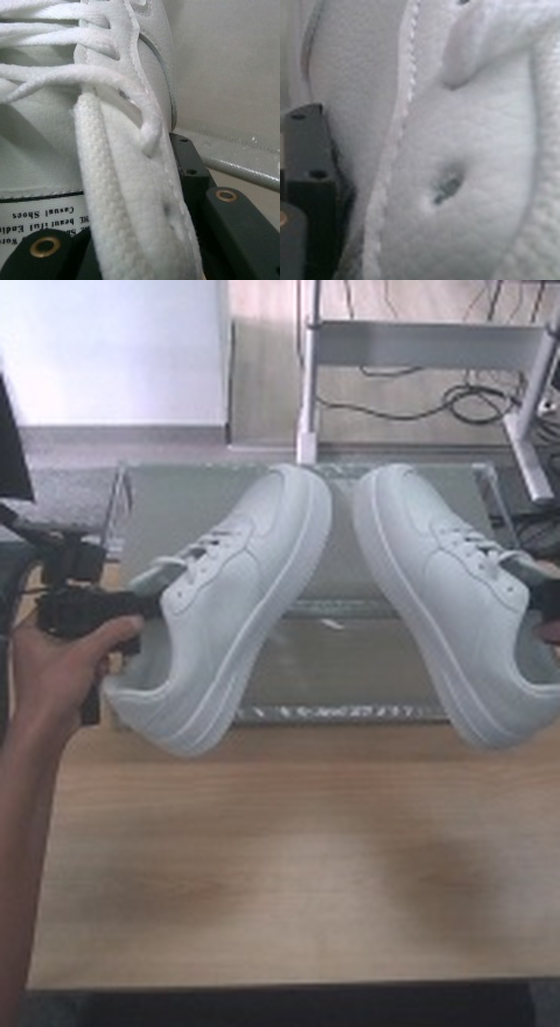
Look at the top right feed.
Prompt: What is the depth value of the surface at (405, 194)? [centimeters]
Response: 7.1 centimeters

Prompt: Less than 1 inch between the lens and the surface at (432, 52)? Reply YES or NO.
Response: NO

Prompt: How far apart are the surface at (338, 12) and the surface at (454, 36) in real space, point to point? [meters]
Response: 0.050 meters

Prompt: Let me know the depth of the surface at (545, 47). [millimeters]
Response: 71 millimeters

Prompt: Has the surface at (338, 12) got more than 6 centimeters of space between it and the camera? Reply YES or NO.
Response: YES

